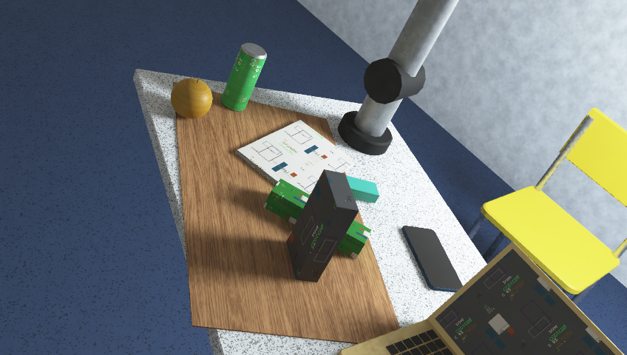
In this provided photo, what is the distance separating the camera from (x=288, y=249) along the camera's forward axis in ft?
3.80

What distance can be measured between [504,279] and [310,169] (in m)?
0.43

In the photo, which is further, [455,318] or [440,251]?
[440,251]

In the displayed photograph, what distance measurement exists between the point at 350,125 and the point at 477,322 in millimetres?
546

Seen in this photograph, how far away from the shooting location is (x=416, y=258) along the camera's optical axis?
50.44 inches

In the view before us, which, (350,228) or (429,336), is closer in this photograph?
(429,336)

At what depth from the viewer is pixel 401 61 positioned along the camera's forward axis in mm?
1405

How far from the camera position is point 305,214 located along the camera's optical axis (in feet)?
3.68

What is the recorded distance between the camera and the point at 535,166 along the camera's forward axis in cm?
363.0

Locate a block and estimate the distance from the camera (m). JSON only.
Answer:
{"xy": [363, 189], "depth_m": 1.350}

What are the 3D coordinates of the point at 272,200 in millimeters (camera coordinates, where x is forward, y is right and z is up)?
(1210, -70, -39)

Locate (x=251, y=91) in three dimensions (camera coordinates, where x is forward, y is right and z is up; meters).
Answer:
(1.406, -0.124, 0.172)

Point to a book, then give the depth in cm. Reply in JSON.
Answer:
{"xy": [295, 156], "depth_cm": 136.9}

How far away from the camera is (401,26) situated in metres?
4.04

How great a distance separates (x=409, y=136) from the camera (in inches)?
146.77

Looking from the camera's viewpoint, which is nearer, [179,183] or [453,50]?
[179,183]

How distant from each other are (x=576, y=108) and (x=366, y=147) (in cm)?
228.2

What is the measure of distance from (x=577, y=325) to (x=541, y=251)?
1438mm

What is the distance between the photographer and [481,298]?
1.12 meters
